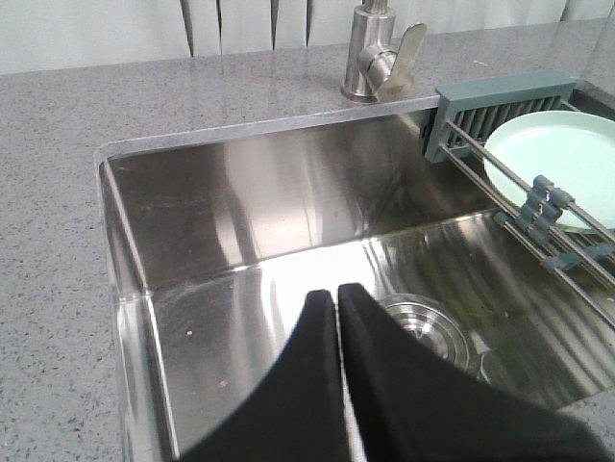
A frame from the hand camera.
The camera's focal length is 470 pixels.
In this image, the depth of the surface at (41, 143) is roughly 411 millimetres.
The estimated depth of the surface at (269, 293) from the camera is 575 millimetres.
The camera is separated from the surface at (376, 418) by 71 millimetres.
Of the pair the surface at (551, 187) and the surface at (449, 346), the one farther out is the surface at (449, 346).
